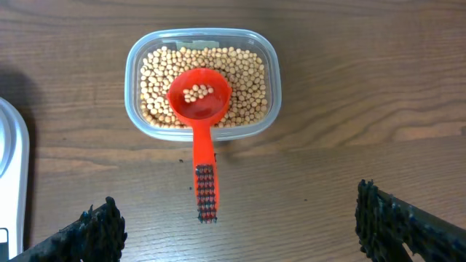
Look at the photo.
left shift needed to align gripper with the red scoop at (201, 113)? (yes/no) yes
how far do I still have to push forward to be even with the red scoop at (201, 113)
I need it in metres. 0.169 m from the fingertips.
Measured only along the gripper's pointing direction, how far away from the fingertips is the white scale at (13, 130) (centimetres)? Roughly 16.8 cm ahead of the tips.
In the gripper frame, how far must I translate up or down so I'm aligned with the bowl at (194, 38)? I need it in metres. The up/down offset of the bowl at (194, 38) from the tool axis, in gripper coordinates, is 0.054 m up.
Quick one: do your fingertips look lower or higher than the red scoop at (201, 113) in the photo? In the photo, the fingertips appear lower than the red scoop at (201, 113).
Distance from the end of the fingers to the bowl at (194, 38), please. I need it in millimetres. My estimate: 216 mm.
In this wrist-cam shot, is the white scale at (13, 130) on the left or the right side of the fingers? The white scale at (13, 130)? left.
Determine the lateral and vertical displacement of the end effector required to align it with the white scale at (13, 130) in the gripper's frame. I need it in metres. The gripper should go 0.248 m left and 0.040 m down.
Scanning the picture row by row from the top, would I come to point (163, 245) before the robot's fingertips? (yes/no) No.
